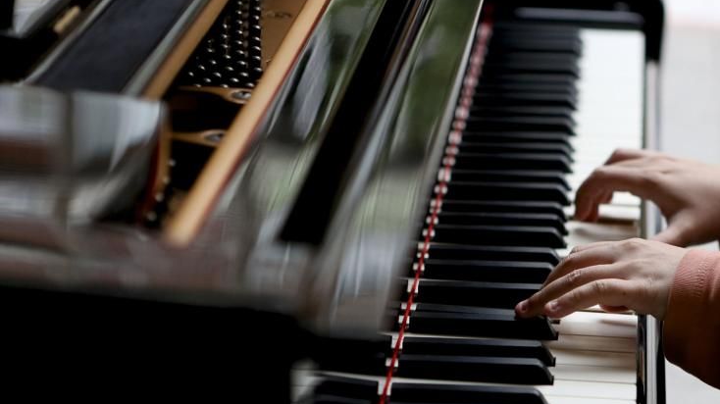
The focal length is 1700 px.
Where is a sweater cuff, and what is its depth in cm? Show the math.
Pixel: (687, 301)
Opposite edges: (672, 358), (700, 249)
Size in pixels = sqrt((700 - 672)**2 + (358 - 249)**2) = 113 px
True size ~ 7.2 cm
Depth = focal length * true size / size in pixels = 1700 * 7.2 / 113 = 108.3 cm
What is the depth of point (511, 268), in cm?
114.8
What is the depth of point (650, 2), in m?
1.489
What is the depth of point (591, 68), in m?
1.454
